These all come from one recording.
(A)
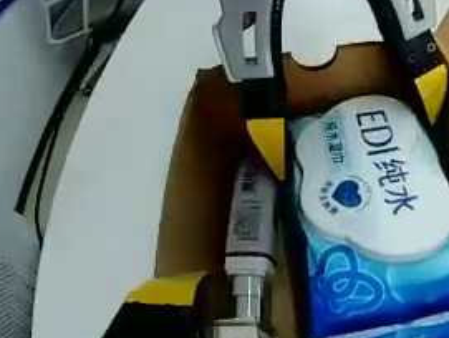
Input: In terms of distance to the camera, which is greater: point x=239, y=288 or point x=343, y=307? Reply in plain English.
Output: Point x=239, y=288 is the farther one.
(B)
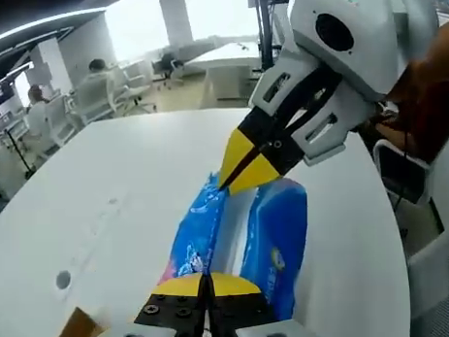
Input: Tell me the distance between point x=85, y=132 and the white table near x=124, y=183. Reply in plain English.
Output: It's about 58 cm.
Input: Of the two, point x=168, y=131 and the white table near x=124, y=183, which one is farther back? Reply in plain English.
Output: point x=168, y=131
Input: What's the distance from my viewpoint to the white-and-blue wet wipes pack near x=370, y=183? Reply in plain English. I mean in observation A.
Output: The camera is 16 cm from the white-and-blue wet wipes pack near x=370, y=183.
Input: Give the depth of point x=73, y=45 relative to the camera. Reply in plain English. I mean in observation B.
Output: 387 cm from the camera.
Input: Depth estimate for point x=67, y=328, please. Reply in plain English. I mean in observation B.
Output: It's roughly 15 cm from the lens.
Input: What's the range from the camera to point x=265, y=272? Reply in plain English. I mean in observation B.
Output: Looks like 12 cm.
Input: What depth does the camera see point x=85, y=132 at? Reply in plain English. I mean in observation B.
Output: Point x=85, y=132 sits about 81 cm away.
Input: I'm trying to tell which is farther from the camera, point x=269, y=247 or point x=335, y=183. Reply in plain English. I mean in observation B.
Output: Point x=335, y=183, by depth.
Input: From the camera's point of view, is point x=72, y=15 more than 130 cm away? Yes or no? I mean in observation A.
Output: yes
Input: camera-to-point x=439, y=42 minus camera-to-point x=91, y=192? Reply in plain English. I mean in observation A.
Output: Just about -15 cm.
